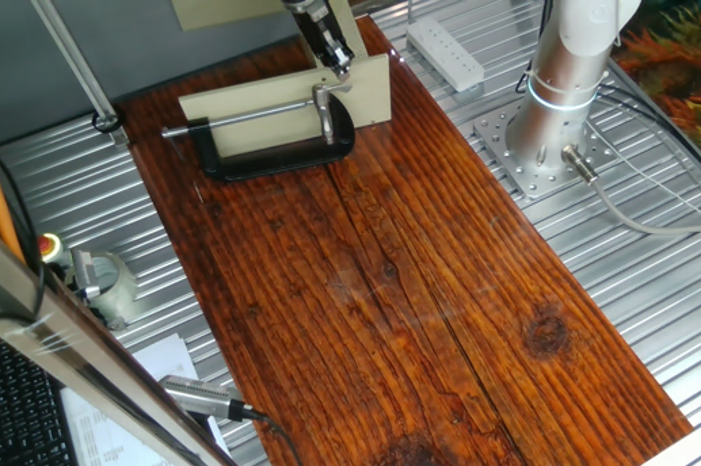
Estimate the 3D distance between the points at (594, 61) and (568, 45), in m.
0.059
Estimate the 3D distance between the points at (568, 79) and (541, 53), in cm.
6.3
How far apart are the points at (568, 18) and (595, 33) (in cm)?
5.4
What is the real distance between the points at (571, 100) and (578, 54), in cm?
10.6
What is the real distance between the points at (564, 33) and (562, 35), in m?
0.011
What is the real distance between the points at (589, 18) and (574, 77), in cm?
12.8
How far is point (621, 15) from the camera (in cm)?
93.0
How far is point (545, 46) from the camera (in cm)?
103.2
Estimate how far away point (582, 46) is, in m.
0.982
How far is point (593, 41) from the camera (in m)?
0.972
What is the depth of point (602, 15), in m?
0.925
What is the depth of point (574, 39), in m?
0.971
